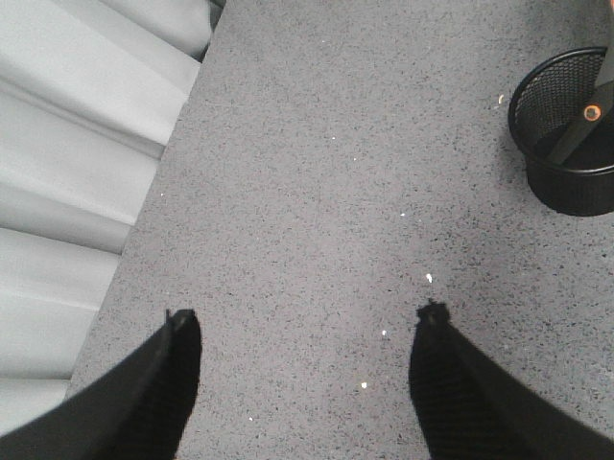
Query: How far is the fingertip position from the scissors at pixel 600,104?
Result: 299 millimeters.
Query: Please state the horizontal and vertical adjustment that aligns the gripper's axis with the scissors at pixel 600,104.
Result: 198 millimeters to the right, 27 millimeters up.
